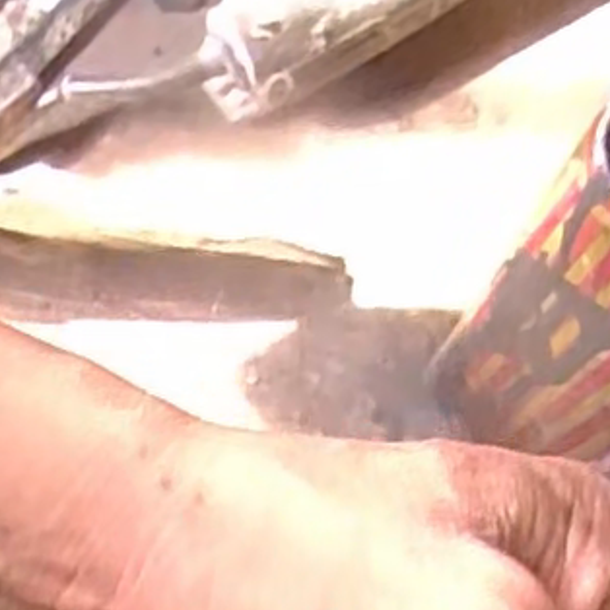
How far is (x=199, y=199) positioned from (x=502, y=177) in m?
0.133

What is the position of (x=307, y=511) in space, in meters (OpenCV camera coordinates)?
(0.000, 0.031, 0.185)

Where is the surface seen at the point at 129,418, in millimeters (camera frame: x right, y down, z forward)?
(-28, 18, 199)

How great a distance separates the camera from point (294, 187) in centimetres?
54.4

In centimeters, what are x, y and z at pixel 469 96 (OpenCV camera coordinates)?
(7.3, -9.3, 54.2)

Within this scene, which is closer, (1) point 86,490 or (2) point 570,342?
(1) point 86,490

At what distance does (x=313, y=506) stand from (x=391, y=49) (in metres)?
0.374

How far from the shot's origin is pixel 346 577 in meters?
0.178

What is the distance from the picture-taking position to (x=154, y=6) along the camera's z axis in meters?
0.547

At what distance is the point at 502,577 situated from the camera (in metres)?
0.175

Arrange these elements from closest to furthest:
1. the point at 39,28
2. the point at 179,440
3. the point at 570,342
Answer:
the point at 179,440
the point at 570,342
the point at 39,28

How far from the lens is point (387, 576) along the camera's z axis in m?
0.177

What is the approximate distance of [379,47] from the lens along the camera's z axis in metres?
0.518

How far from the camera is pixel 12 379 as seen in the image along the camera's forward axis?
0.684ft

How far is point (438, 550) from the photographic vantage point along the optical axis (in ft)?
0.587

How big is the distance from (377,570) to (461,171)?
376 millimetres

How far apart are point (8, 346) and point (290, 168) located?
34.1 centimetres

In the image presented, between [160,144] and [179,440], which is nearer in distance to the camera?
[179,440]

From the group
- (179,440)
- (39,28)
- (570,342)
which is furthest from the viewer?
(39,28)

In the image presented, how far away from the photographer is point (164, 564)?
0.616ft

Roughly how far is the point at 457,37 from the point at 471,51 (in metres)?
0.013

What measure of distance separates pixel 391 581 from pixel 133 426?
0.162 ft

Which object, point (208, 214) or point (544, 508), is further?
point (208, 214)
